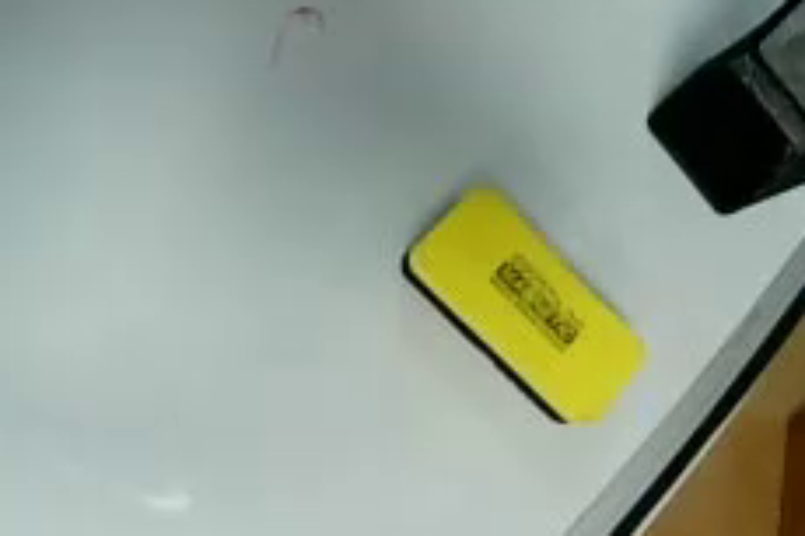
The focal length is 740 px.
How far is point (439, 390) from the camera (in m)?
0.322
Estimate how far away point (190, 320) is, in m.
0.289
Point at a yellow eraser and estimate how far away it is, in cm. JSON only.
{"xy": [484, 268], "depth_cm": 31.3}
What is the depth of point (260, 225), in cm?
30.7
